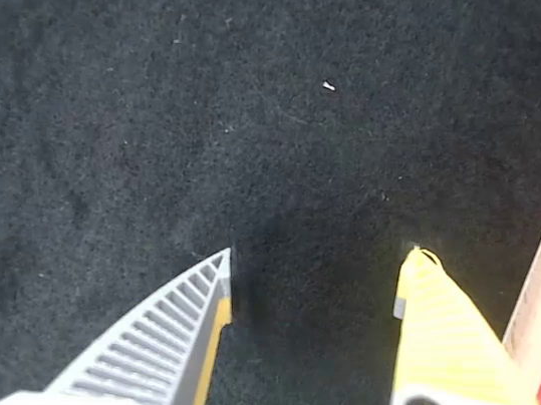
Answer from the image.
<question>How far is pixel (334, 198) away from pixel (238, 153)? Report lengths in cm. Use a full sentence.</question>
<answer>Measured in 3D, the distance from pixel (334, 198) to pixel (238, 153) is 3.1cm.</answer>
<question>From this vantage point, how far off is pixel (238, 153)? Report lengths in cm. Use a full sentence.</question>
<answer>From where the picture was taken, pixel (238, 153) is about 13.1cm away.</answer>
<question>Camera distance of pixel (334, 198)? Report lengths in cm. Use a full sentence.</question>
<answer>Pixel (334, 198) has a depth from the camera of 13.2cm.</answer>
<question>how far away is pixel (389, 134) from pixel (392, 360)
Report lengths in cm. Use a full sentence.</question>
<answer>Pixel (392, 360) and pixel (389, 134) are 6.6cm apart.</answer>
